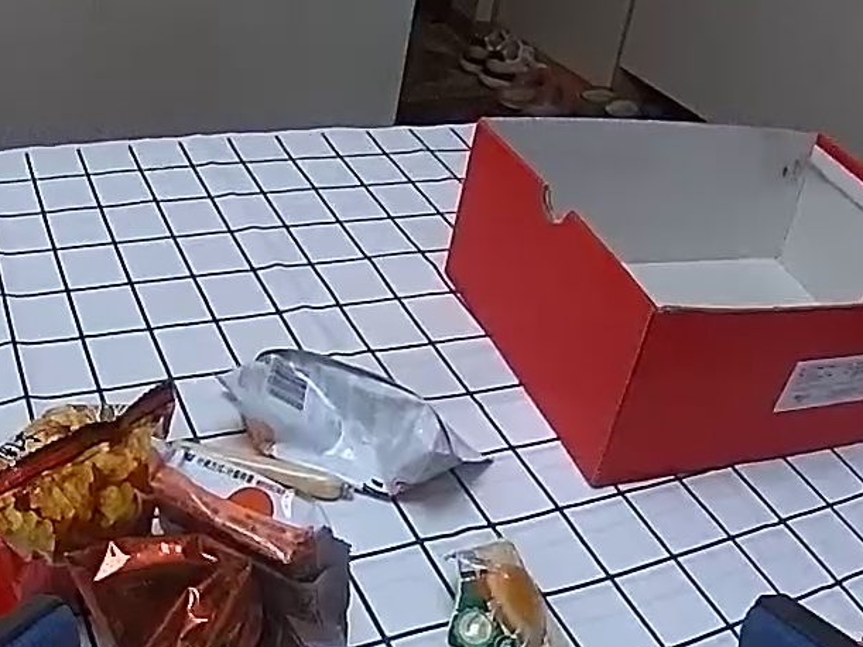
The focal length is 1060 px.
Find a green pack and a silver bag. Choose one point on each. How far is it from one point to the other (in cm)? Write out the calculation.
Green pack: pixel (495, 615), depth: about 40.7 cm
Silver bag: pixel (346, 424), depth: about 51.4 cm
Offset across the image: about 9.4 cm
Depth offset = 51.4 - 40.7 = 10.7 cm
Total distance = sqrt(offset across the image^2 + depth offset^2) = sqrt(9.4^2 + 10.7^2) = 14.2 cm
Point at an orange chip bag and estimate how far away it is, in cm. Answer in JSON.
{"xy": [57, 509], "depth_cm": 36.5}
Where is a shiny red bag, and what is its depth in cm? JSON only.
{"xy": [177, 608], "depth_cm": 37.0}
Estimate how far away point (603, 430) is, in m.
0.51
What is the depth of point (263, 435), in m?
0.50
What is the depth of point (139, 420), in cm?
40.9
